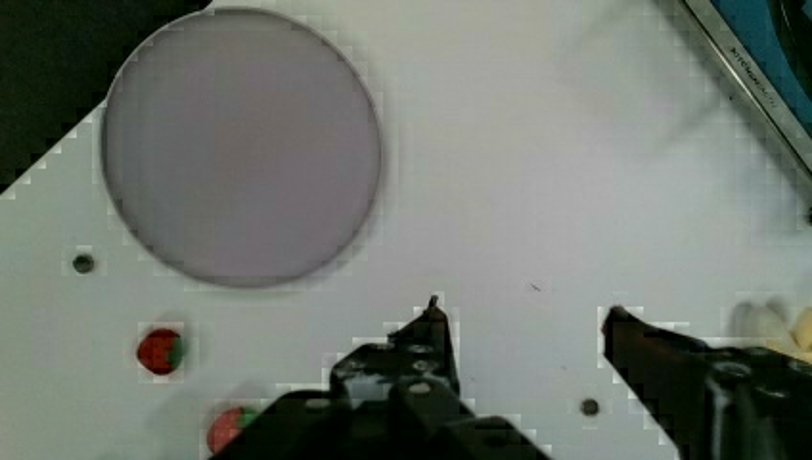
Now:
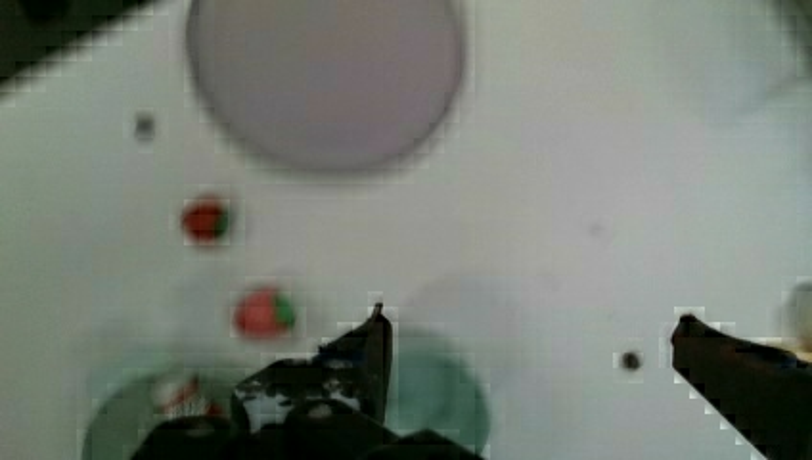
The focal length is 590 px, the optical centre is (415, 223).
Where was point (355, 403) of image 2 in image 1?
on the gripper
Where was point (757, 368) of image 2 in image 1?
on the gripper
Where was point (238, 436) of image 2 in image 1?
on the gripper
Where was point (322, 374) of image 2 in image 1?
on the gripper
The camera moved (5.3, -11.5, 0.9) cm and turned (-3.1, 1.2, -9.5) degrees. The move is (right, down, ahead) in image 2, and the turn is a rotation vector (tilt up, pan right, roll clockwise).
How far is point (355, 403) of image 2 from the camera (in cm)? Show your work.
In image 1: it moves with the camera, so can't triangulate
Estimated depth ≈ 10.9 cm
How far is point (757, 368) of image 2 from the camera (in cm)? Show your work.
In image 1: it moves with the camera, so can't triangulate
Estimated depth ≈ 13.1 cm
